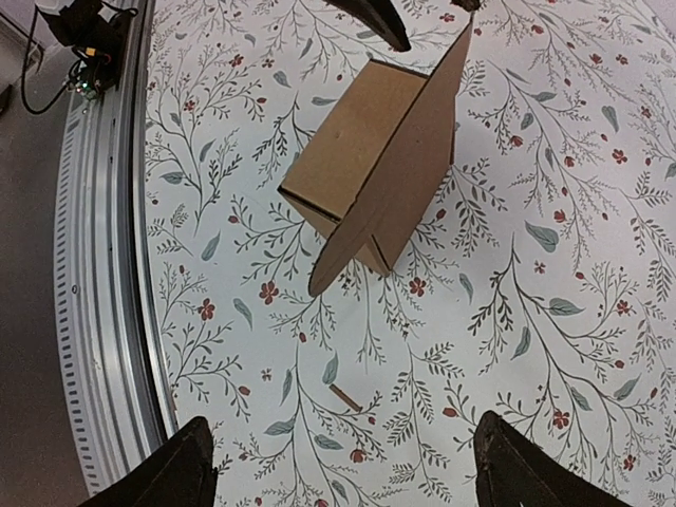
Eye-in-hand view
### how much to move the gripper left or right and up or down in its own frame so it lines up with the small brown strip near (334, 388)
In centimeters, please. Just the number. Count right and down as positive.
-0.5, 12.4

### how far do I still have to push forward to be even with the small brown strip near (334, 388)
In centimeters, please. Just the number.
13.8

